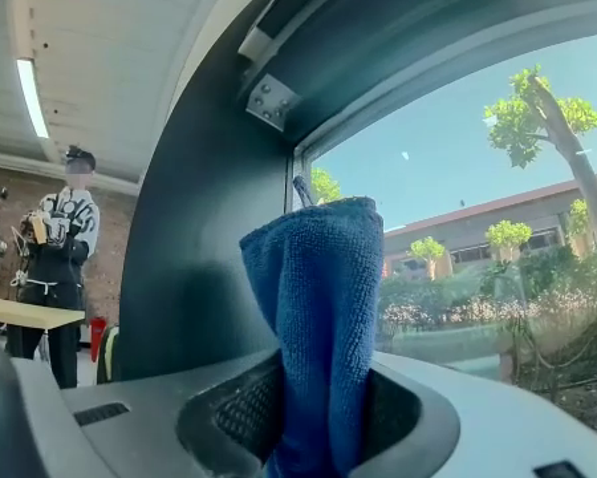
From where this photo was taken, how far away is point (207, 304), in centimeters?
12.2 cm
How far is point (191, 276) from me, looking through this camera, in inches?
4.7 in
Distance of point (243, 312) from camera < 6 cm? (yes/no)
no
